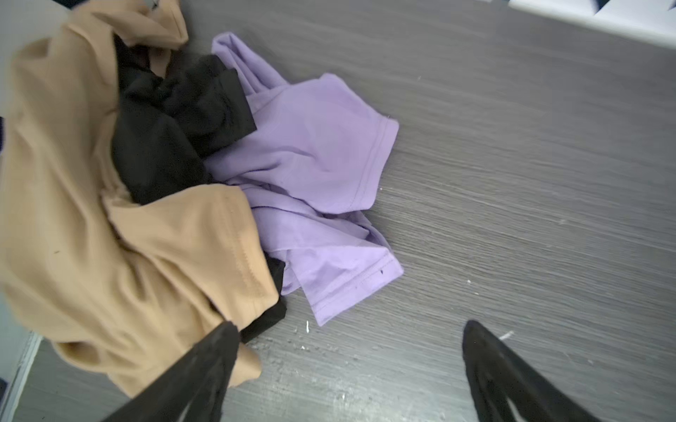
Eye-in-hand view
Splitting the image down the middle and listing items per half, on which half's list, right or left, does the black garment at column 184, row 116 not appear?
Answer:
Right
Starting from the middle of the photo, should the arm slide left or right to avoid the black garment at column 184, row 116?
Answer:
Right
